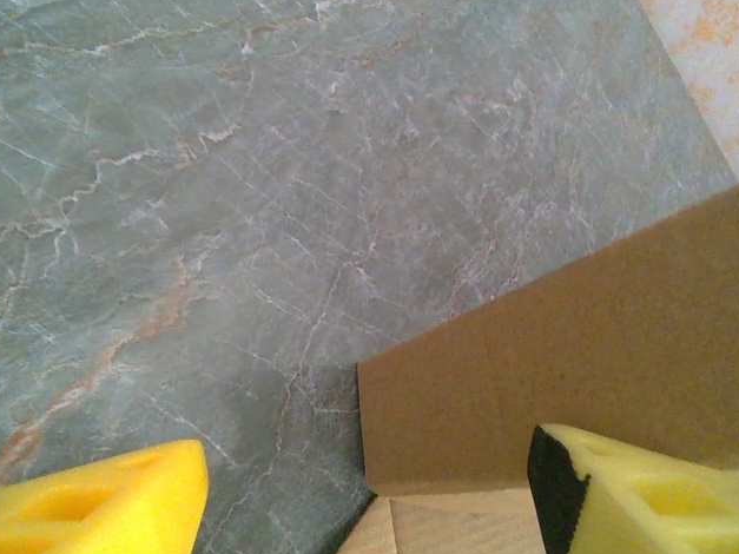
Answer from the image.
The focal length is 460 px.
### Give me the depth of the spot at (322,400).
0.152 m.

### What's the camera's distance to the spot at (380,110)?
0.211 m.

### Estimate the camera's range to the spot at (635,327).
0.083 m.

### Not the pixel distance, the real one: how far is the spot at (380,110) from the spot at (272,516)?
0.168 m.

### Please compare the spot at (239,229) and the spot at (39,527) and say which is nearer to the camera.
The spot at (39,527).

### Is the spot at (704,406) located more distant from the camera compared to the spot at (272,516)? Answer yes or no.
No.

